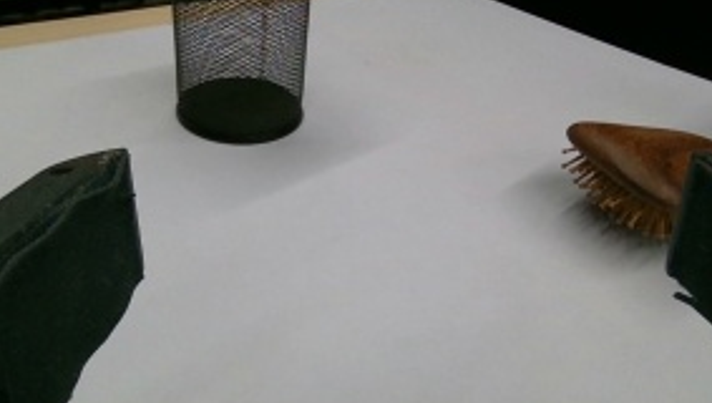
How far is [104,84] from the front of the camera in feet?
1.24

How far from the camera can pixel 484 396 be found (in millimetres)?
217

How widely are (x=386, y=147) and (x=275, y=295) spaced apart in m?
0.15

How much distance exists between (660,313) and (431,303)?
0.12 meters

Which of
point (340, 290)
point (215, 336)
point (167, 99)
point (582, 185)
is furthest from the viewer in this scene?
point (167, 99)

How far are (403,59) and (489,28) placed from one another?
0.16 m

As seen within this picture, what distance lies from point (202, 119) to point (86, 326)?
26.8 cm

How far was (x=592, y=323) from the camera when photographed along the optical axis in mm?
255

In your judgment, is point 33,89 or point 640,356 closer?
point 640,356

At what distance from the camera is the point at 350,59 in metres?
0.47

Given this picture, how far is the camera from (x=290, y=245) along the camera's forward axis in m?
0.27

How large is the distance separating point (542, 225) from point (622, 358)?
90mm

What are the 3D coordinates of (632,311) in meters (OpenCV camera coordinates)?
(0.135, 0.053, 0.265)

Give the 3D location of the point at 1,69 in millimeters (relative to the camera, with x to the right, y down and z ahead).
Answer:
(-244, -91, 375)

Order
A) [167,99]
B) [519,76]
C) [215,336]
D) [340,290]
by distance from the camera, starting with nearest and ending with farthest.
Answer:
[215,336]
[340,290]
[167,99]
[519,76]

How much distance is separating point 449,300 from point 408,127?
160 millimetres

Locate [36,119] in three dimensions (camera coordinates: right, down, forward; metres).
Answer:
(-0.193, -0.050, 0.331)

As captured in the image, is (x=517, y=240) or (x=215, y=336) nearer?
(x=215, y=336)

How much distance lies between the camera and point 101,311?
82 mm

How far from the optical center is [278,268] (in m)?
0.26

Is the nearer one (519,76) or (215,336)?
(215,336)

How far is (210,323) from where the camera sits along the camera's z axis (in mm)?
229

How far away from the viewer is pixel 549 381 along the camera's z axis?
226mm
